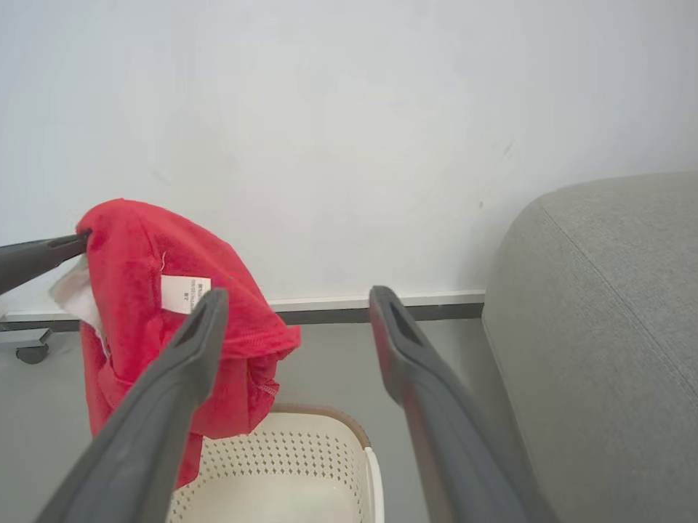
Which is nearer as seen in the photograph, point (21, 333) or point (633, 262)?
point (633, 262)

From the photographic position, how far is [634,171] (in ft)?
1.855

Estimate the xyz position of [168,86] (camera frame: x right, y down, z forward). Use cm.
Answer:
(-27.4, -26.8, 51.3)

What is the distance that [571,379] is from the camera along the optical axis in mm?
331

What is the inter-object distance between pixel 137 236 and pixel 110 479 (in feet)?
0.609

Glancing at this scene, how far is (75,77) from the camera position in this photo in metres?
0.506

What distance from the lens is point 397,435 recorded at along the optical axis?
547 millimetres

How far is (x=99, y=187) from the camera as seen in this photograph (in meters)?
0.606

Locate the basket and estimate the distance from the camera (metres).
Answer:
(288,458), 0.481 metres

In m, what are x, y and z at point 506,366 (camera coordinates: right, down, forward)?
(0.200, 0.135, 0.477)

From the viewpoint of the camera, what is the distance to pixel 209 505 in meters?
0.477

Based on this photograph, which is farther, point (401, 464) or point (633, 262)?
point (401, 464)

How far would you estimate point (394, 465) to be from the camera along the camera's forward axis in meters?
0.510

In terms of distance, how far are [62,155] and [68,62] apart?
0.162 m

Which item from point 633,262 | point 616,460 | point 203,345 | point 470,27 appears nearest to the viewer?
point 203,345

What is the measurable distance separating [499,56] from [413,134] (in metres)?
0.144

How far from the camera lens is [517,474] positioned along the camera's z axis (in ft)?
0.195

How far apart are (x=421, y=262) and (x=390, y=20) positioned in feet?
1.264
